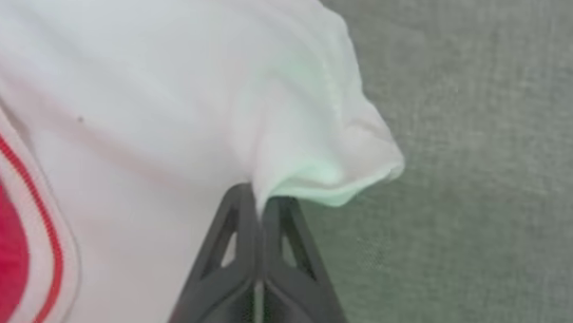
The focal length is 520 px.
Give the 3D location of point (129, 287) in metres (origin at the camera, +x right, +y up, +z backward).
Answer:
(-0.037, -0.030, -0.126)

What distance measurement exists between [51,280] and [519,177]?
5.18 inches

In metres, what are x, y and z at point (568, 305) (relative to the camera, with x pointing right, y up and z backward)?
(0.080, -0.041, -0.158)

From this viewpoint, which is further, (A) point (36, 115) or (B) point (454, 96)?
(B) point (454, 96)

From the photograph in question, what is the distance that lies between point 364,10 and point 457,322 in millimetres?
92

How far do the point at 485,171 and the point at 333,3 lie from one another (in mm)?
66

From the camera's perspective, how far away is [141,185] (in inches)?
5.26

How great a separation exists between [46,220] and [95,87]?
0.036m

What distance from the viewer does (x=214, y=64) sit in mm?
133

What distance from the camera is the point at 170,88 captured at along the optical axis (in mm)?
133

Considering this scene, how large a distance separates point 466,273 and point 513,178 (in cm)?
3.1

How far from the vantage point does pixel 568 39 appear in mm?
164

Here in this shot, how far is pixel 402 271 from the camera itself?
0.495 ft

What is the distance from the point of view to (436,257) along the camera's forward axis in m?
0.153

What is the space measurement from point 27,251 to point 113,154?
32 mm

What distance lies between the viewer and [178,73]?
0.133 meters

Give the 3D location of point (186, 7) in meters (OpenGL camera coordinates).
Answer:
(-0.026, 0.040, -0.133)

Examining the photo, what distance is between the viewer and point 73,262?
0.427 ft

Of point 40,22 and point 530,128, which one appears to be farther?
point 530,128

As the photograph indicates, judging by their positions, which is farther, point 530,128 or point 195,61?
point 530,128

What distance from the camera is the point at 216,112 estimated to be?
5.27 inches
